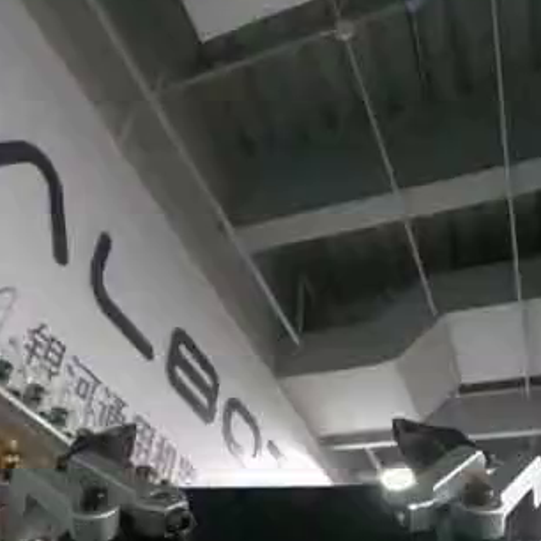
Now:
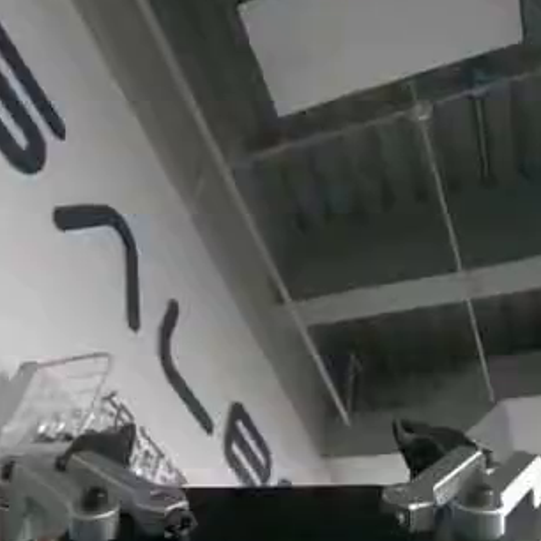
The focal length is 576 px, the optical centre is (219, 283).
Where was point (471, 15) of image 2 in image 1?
out of view
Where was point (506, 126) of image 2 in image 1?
[449, 42]
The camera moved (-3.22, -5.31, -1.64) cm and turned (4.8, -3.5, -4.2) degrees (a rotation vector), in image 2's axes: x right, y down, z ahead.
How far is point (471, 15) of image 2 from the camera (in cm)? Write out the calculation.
In image 1: out of view, so can't triangulate
Estimated depth ≈ 144.7 cm
